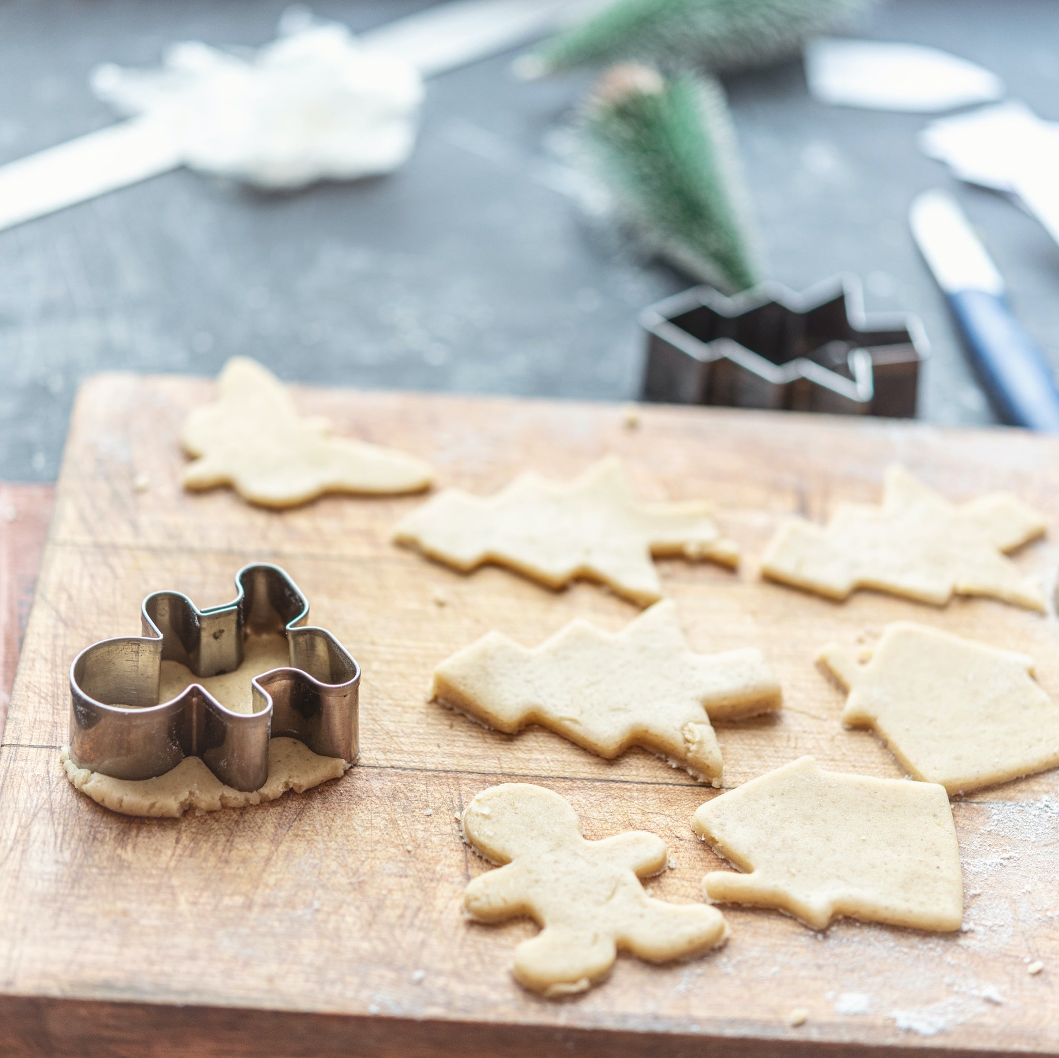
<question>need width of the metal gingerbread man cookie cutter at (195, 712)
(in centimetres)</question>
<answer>approx. 4 cm</answer>
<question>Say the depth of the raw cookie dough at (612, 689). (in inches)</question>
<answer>approx. 16 in</answer>
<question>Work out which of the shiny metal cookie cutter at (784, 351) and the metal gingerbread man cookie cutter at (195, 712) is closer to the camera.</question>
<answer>the metal gingerbread man cookie cutter</answer>
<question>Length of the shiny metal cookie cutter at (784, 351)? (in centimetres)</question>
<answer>approx. 8 cm</answer>
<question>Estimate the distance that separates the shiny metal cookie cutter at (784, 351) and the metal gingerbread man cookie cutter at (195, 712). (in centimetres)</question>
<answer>approx. 23 cm</answer>
